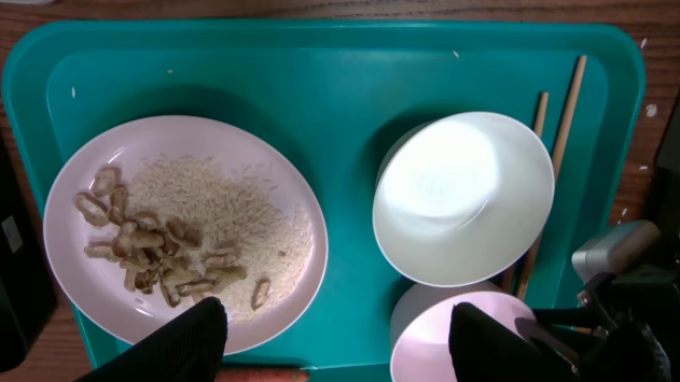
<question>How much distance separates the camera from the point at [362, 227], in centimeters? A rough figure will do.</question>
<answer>Around 27 cm.</answer>
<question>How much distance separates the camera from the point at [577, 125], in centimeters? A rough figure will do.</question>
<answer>Around 26 cm.</answer>
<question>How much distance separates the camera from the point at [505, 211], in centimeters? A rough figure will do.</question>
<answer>Around 26 cm.</answer>
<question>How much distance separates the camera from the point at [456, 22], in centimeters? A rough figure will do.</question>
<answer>Around 22 cm.</answer>
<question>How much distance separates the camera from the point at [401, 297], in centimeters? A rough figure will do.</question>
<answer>Around 29 cm.</answer>
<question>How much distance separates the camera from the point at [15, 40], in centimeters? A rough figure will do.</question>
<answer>Around 21 cm.</answer>
